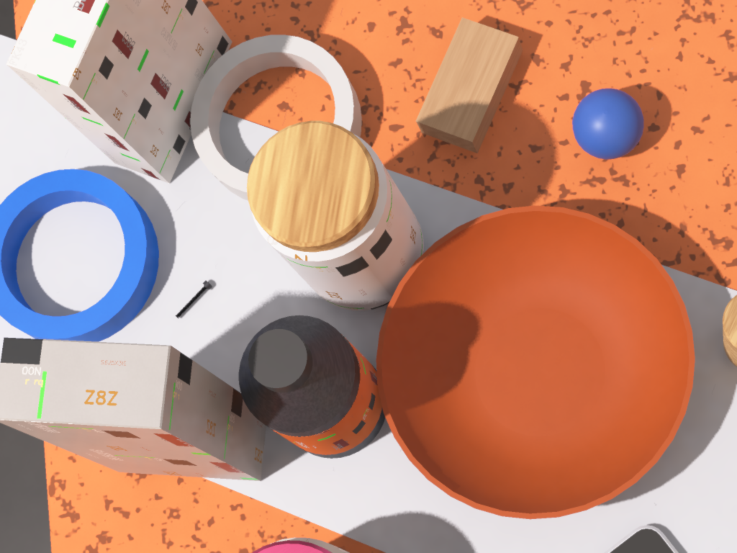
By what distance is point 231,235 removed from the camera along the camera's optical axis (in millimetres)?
1061

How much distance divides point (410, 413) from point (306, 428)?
82 millimetres

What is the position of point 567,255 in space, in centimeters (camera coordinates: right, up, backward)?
(11.0, 1.2, -100.2)

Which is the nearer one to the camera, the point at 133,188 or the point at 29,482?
the point at 133,188

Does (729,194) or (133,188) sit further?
(133,188)

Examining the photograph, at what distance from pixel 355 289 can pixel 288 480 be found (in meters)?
0.121

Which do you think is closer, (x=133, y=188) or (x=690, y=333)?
(x=690, y=333)

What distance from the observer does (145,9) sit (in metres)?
0.964

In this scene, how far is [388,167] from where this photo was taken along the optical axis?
3.458ft

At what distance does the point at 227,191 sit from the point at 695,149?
27.3cm

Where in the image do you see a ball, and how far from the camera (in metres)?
(607, 124), 0.994 metres

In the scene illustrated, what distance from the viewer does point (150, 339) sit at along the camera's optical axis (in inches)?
41.56

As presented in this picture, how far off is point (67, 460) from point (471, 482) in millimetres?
242

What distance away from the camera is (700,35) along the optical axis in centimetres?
103.6

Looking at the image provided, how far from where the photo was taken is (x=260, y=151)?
0.919 meters

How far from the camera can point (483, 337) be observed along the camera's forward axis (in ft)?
3.324

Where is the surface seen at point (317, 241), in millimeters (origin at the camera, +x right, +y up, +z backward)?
(-25, 17, -901)

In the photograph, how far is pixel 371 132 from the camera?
3.481 ft
